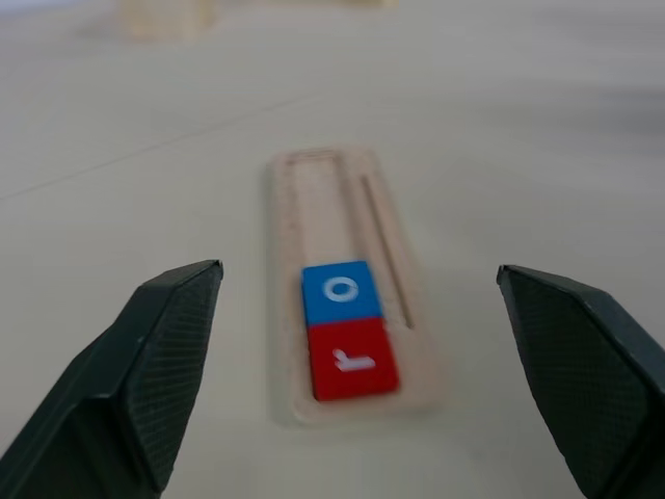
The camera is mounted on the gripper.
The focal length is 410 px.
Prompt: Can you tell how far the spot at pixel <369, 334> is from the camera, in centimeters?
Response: 16 cm.

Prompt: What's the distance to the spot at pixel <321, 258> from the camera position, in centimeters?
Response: 21 cm.

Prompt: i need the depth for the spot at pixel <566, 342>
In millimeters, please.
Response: 74 mm.

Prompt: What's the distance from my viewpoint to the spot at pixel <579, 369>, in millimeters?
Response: 70 mm.

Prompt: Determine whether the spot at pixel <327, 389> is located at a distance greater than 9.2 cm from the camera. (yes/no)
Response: Yes.

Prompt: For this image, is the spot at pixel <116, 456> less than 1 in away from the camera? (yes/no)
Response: No.

